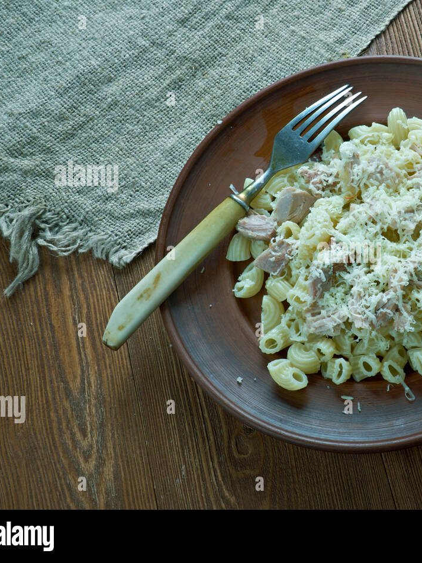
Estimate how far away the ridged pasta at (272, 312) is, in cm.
54.1
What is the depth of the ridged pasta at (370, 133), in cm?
55.1
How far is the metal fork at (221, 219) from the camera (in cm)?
53.9
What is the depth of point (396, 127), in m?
0.547
